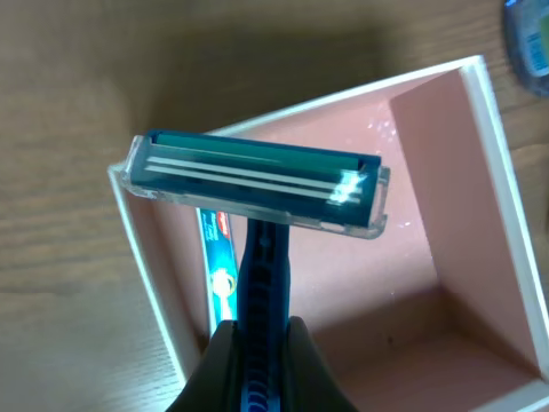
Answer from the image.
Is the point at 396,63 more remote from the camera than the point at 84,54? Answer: yes
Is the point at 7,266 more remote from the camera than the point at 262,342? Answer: yes
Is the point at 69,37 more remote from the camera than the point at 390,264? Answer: no
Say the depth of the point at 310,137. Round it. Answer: 11 inches
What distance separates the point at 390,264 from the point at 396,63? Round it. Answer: 6 inches
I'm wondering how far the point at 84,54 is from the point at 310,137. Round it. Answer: 6 inches
